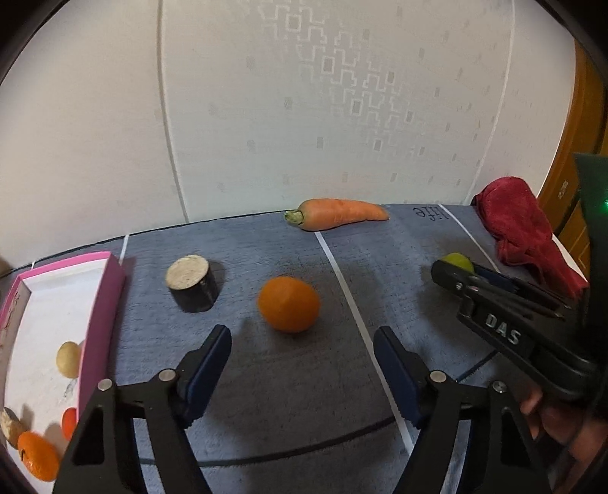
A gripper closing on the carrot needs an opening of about 1.0 inches.
